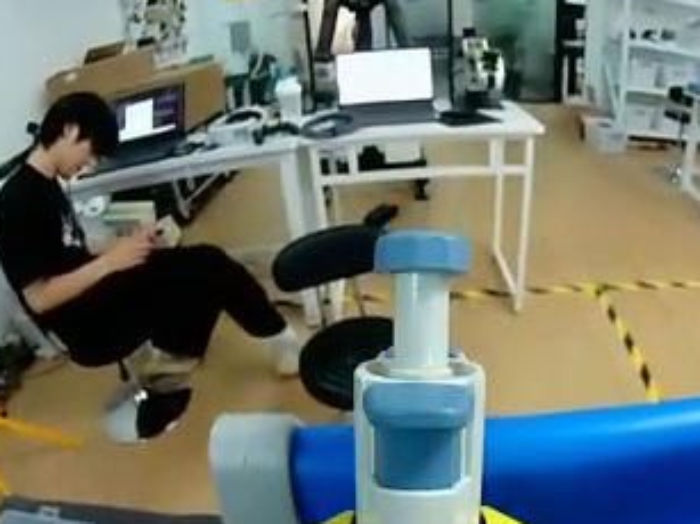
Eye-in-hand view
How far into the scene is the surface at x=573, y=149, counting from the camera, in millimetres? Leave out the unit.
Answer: 3620
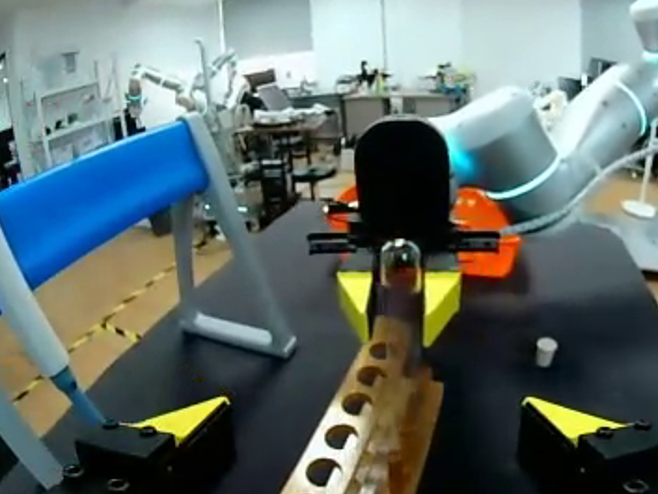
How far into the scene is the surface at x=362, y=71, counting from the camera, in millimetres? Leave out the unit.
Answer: 4240
